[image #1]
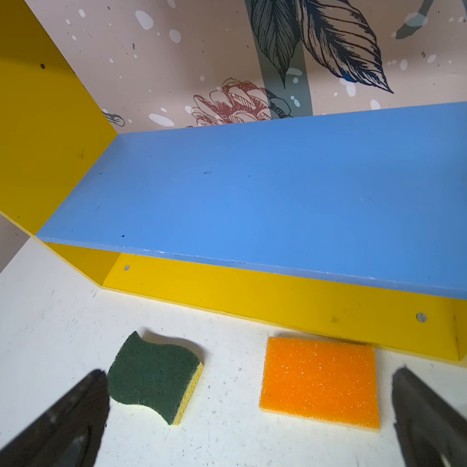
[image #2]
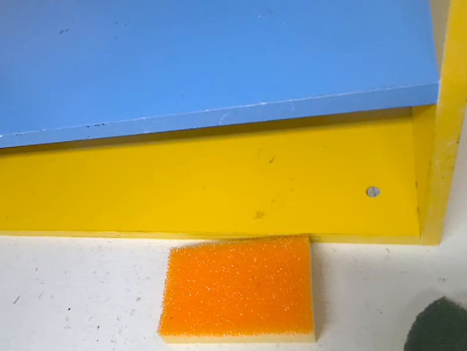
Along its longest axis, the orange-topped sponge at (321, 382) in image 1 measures eleven centimetres.
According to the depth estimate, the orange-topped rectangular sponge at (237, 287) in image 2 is thirty centimetres from the camera.
